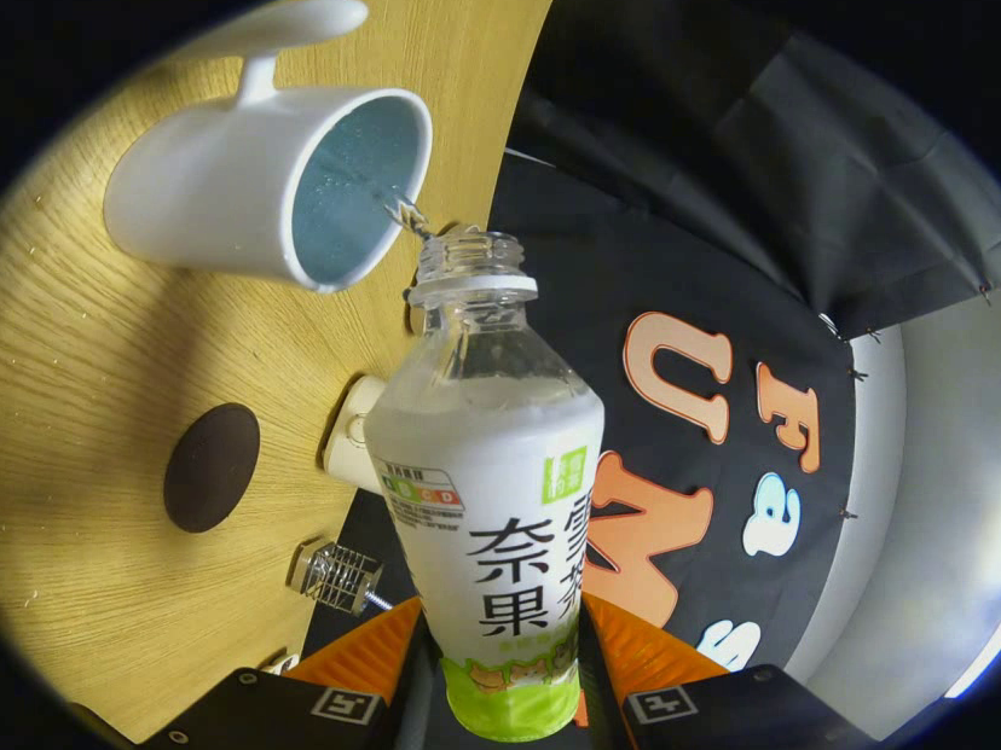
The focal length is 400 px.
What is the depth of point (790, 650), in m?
0.775
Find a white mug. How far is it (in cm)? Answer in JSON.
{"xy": [253, 185], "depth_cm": 4.5}
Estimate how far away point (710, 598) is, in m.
0.693
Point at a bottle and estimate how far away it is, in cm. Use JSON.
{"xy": [484, 424], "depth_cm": 7.3}
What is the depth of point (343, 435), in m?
0.368
